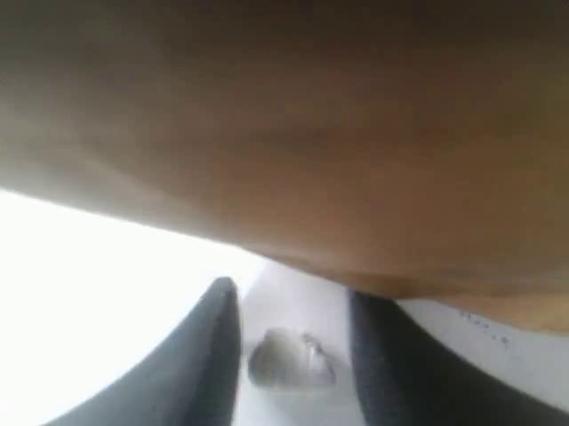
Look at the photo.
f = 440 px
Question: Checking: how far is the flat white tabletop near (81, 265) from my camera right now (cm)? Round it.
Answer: Roughly 14 cm.

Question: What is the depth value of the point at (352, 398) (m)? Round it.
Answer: Roughly 0.12 m.

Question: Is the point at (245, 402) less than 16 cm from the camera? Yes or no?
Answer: Yes.

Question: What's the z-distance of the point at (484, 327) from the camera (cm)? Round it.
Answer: Roughly 12 cm.

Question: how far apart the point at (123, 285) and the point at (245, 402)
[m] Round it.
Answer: Roughly 0.05 m.

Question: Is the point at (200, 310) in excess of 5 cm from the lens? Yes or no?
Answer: Yes.

